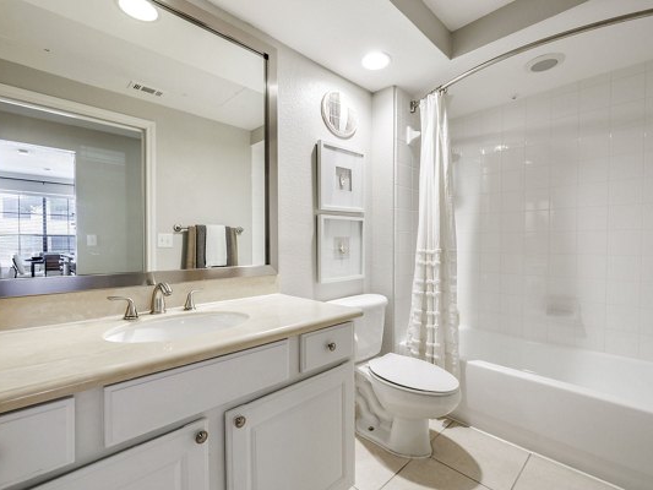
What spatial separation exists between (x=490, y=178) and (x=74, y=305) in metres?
2.64

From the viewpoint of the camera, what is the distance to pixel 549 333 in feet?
6.98

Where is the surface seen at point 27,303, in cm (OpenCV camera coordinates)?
(-94, 18, 101)

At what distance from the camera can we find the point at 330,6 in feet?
4.54

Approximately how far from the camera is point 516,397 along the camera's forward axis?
5.23 feet

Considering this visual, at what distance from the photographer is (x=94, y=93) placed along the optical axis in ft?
3.61

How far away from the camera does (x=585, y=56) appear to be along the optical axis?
1709 mm

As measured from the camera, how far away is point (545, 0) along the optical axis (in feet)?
4.67

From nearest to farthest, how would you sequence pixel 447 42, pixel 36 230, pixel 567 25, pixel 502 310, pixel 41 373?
pixel 41 373 → pixel 36 230 → pixel 567 25 → pixel 447 42 → pixel 502 310

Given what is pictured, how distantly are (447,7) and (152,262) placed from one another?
188cm

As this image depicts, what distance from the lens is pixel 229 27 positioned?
4.64 ft

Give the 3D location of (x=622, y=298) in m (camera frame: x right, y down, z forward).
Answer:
(1.84, 0.33, 1.86)

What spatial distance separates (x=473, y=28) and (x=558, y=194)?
4.03ft

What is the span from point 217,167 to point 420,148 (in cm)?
142

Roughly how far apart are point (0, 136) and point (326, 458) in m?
1.47

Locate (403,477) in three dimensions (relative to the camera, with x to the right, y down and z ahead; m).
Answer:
(0.37, 1.10, 1.46)

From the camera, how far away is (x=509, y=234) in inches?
91.6

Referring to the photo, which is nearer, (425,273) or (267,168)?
(267,168)

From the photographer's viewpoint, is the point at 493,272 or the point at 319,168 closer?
the point at 319,168

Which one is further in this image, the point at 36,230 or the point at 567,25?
the point at 567,25

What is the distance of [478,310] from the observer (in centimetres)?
247

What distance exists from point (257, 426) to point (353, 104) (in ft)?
6.11

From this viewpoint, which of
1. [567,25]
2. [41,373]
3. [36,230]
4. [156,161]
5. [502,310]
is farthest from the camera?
[502,310]
